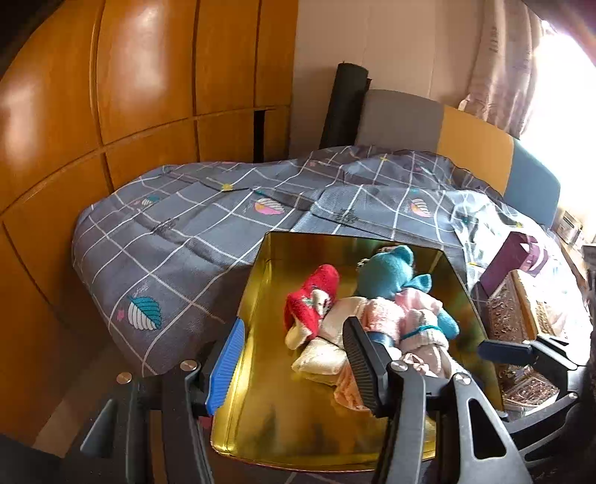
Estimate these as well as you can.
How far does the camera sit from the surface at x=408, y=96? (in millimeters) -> 756
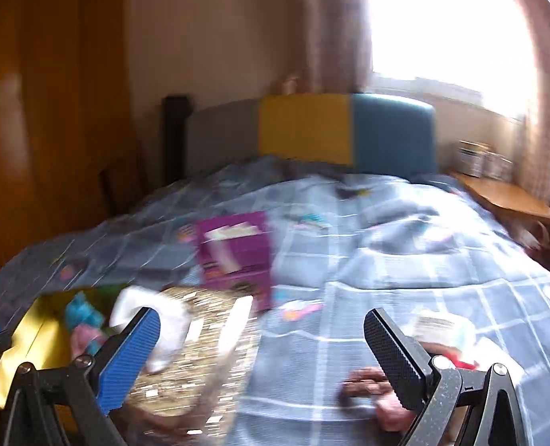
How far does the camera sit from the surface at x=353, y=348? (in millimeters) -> 293
